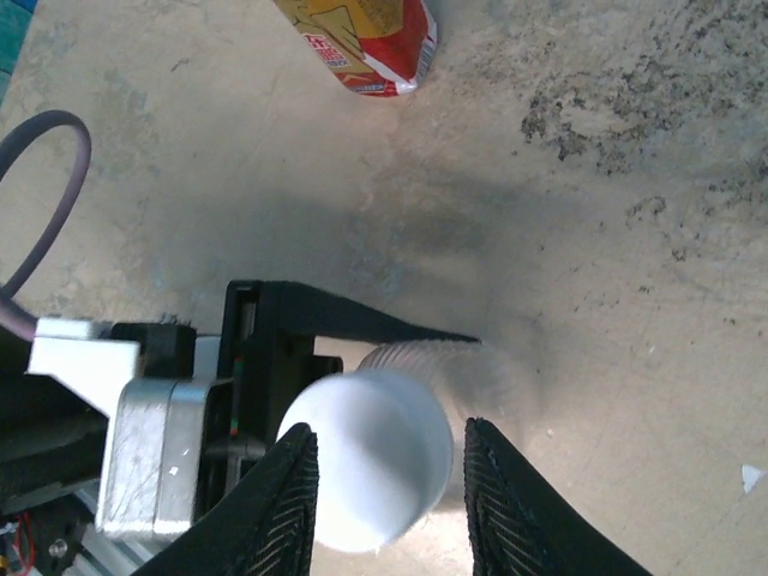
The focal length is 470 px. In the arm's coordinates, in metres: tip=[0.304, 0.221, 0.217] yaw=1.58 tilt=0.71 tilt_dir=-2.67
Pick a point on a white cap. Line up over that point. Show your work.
White cap: pixel (385, 441)
Where the gripper would land: (408, 437)
Offset right in the picture ≈ -0.005 m
Offset up in the picture ≈ -0.001 m
Picture right, in the arm's axes = (cos(yaw), sin(yaw)) = (cos(1.58), sin(1.58)) = (-0.009, 1.000)
Picture up, in the arm's axes = (-sin(yaw), cos(yaw)) = (-1.000, -0.009)
Move = offset right × picture right + offset up × picture up = -0.005 × (-0.009, 1.000) + (-0.001) × (-1.000, -0.009) = (0.001, -0.005) m
Target = tip + move = (0.304, 0.221) + (0.001, -0.005) = (0.305, 0.216) m
Length of the move = √(0.001² + (-0.005)²) = 0.005 m
Already lined up (within 0.02 m)? 0.005 < 0.02, so yes
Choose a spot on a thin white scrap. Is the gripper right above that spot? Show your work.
Thin white scrap: pixel (748, 479)
Where the gripper would land: (408, 437)
Offset right in the picture ≈ 0.113 m
Offset up in the picture ≈ -0.047 m
Picture right, in the arm's axes = (cos(yaw), sin(yaw)) = (cos(1.58), sin(1.58)) = (-0.009, 1.000)
Picture up, in the arm's axes = (-sin(yaw), cos(yaw)) = (-1.000, -0.009)
Move = offset right × picture right + offset up × picture up = 0.113 × (-0.009, 1.000) + (-0.047) × (-1.000, -0.009) = (0.046, 0.113) m
Target = tip + move = (0.304, 0.221) + (0.046, 0.113) = (0.350, 0.334) m
Length of the move = √(0.046² + 0.113²) = 0.122 m
Lined up (within 0.02 m)? 0.122 ≥ 0.02, so no
